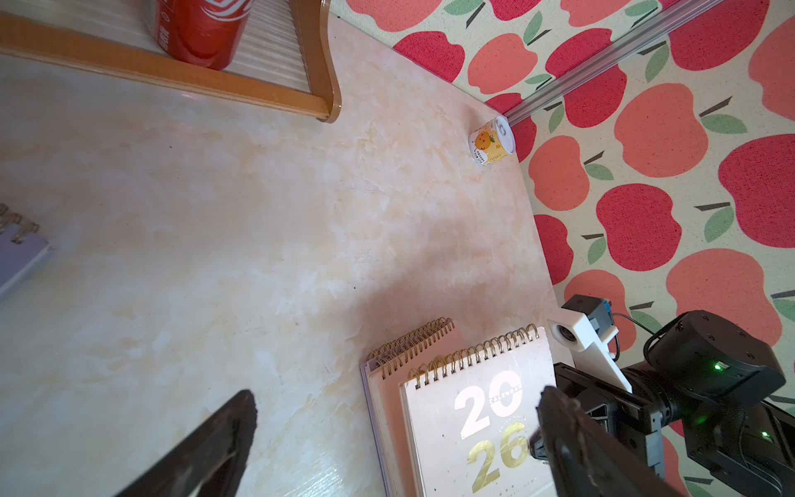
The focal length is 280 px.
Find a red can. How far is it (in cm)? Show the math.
Location: (194, 28)
Edges: (152, 34), (241, 34)
Span in the image = 241 - 152 = 89 px
Actual span ≈ 6.6 cm
Depth = focal length × actual span / span in the image = 280 × 6.6 / 89 = 20.8 cm
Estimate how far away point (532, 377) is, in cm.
24.2
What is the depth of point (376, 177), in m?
0.371
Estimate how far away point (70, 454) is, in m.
0.155
